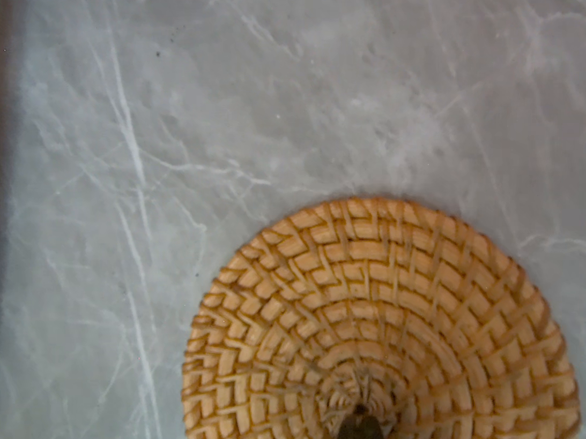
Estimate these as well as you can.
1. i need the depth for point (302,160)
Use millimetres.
about 103 mm
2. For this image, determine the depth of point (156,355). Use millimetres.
about 119 mm
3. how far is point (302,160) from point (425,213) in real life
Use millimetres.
about 37 mm
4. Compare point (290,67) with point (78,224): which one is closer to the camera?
point (290,67)
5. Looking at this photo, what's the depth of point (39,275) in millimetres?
about 131 mm
